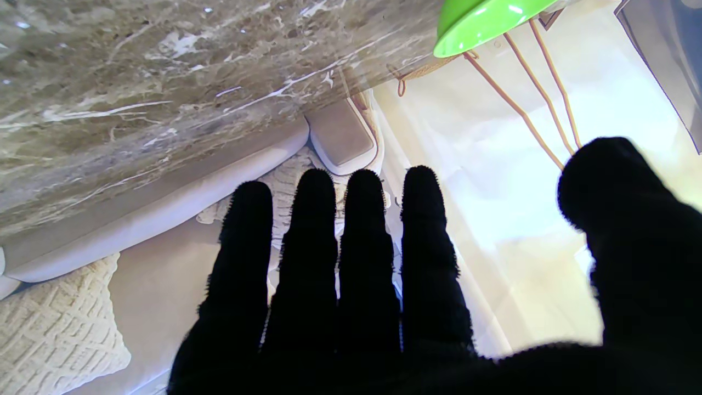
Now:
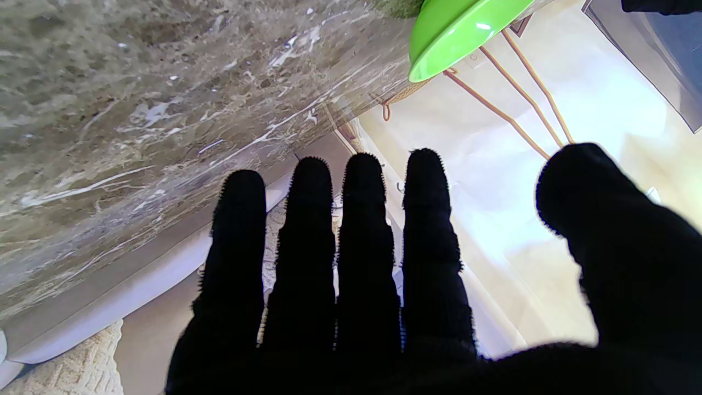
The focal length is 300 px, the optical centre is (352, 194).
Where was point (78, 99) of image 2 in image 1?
[116, 15]
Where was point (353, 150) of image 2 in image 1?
[363, 122]
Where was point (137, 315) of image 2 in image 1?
[134, 251]
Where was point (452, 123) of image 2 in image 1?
[464, 108]
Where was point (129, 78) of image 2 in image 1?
[167, 2]
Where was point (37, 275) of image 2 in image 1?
[43, 195]
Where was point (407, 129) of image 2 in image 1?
[420, 108]
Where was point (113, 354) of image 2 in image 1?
[108, 283]
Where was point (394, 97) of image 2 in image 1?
[412, 73]
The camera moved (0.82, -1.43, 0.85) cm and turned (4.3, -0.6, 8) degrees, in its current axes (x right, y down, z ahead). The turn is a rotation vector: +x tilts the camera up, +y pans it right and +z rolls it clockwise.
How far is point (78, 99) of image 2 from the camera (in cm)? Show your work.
In image 1: (116, 15)
Lens distortion: small
Without the rotation = (116, 15) rotated by (-4.3, 0.6, -8) degrees = (109, 78)
Parallax in x = 109 − 78 = 31 px
Pixels from centre = 109 − 352 = -243 px
Depth = (focal length × move right − pixels from centre × move ahead) / parallax = (300 × 0.82 − (-243) × 0.85) / 31 = (246 − (-206.55)) / 31 = 452.55 / 31 = 14.6 cm
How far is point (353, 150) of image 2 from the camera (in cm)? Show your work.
In image 1: (363, 122)
Lens distortion: small
Without the rotation = (363, 122) rotated by (-4.3, 0.6, -8) degrees = (358, 144)
Parallax in y = 144 − 150 = -6 px, too small to triangulate
Estimated depth ≈ 53.7 cm
